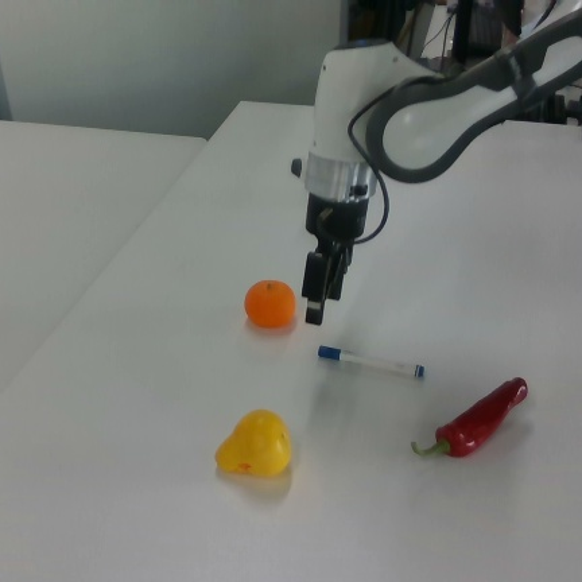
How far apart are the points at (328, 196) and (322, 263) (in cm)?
8.3
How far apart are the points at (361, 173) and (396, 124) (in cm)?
13.0
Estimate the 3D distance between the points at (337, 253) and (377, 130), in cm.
21.0
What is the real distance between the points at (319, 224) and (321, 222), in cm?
0.3
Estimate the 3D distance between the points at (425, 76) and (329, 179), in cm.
15.5
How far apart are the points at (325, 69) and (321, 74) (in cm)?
1.1
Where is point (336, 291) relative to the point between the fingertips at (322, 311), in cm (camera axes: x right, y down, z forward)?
2.3, -2.8, 2.9
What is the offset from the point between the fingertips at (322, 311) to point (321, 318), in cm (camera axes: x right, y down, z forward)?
-1.0, 0.9, -5.0
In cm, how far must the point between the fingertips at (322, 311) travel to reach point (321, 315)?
5.3
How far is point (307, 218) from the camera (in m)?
1.031
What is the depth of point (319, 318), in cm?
104.6
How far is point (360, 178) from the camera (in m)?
0.972
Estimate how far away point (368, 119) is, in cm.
94.0
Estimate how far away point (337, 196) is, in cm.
98.1
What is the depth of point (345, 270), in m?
1.105
